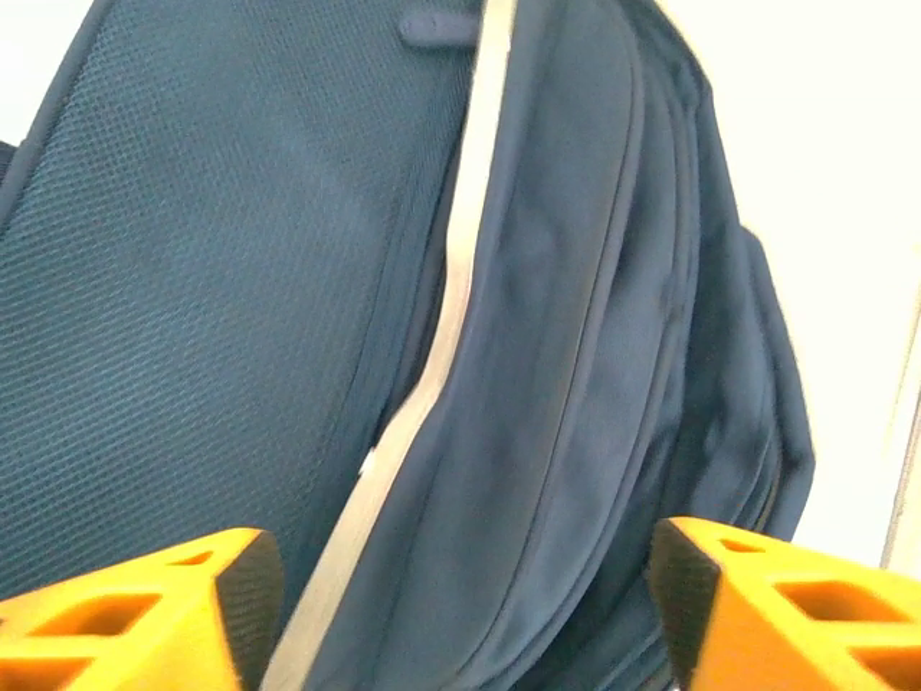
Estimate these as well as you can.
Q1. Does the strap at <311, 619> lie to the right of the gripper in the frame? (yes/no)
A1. No

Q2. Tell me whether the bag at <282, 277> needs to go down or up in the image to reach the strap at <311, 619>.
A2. down

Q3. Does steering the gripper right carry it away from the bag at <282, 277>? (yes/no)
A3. Yes

